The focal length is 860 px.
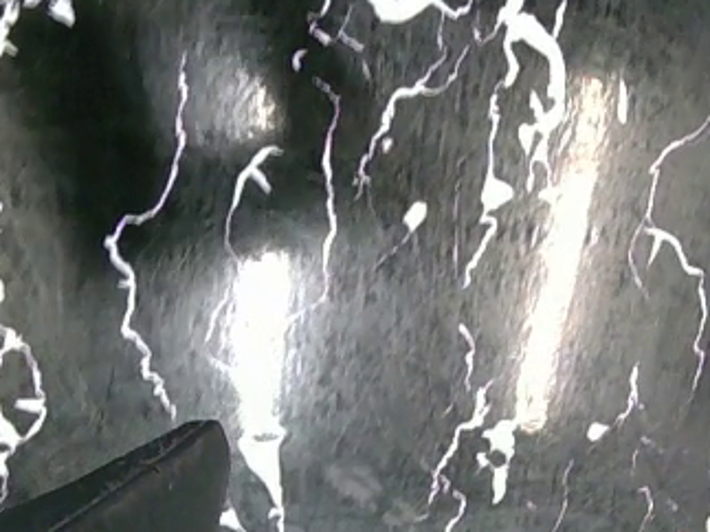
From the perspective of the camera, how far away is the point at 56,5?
173 millimetres

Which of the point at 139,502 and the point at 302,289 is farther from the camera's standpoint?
the point at 302,289

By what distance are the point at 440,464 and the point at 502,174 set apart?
8.1 cm

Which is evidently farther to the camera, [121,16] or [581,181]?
[581,181]

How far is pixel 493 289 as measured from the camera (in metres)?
0.218

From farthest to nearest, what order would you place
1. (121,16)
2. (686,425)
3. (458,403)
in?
(686,425), (458,403), (121,16)

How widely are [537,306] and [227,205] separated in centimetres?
8.4

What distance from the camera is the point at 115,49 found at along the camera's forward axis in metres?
0.178

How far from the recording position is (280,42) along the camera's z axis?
185 millimetres

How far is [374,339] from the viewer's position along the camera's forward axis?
0.213 m

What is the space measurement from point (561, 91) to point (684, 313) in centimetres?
7.8

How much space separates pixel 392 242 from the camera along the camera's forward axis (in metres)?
0.206

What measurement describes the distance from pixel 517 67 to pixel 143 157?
85mm

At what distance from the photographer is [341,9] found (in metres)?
0.186

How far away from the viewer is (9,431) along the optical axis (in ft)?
0.649

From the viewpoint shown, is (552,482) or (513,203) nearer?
(513,203)

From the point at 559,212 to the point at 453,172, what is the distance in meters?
0.031

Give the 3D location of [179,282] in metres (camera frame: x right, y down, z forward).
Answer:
(-0.038, 0.004, 0.196)

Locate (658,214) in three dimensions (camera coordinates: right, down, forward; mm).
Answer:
(81, -14, 223)

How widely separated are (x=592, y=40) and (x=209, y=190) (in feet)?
0.312

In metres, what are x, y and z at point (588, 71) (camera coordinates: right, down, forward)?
(0.056, -0.047, 0.204)

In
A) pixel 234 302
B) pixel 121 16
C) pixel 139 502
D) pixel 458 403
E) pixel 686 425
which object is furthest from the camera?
pixel 686 425

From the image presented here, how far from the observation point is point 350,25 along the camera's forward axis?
0.187 m
